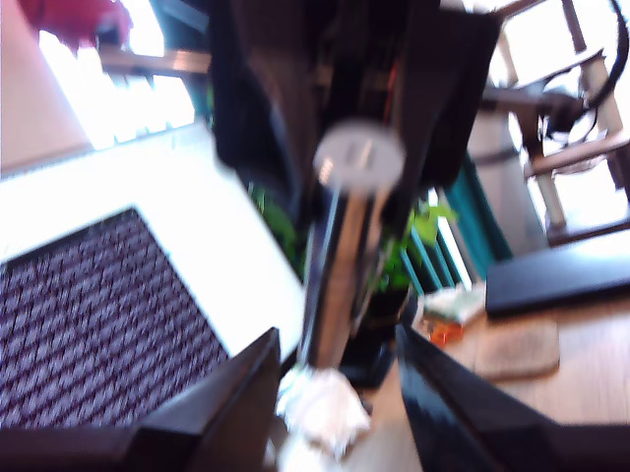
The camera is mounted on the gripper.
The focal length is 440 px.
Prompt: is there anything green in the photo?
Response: yes, some leaves

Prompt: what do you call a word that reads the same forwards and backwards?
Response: a palindrome

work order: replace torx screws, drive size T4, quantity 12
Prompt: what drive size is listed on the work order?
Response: T4

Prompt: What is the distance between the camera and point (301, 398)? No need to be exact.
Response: About 23 inches from the camera.

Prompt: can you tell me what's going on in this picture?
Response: it's a blurry, tilted view past dark gripper fingers, with a shiny metallic rod in the middle, a dark woven-looking surface on the left, and a table with some items and green leaves behind.

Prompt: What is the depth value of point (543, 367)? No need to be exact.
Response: Maybe 20 inches.

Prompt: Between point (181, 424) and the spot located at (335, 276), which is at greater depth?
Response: The spot located at (335, 276) lies farther out.

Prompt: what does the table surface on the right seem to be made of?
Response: wood, by the look of it

